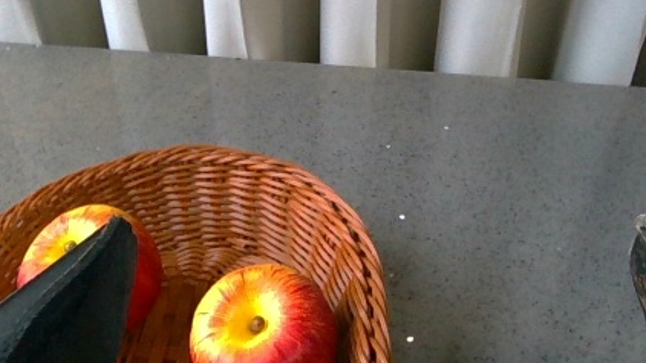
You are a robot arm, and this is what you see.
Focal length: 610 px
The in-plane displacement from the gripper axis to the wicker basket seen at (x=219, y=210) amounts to 3.1 in left and 7.7 in down.
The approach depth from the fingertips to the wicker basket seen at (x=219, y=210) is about 9.7 in.
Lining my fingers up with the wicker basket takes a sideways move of 3.1 in left.
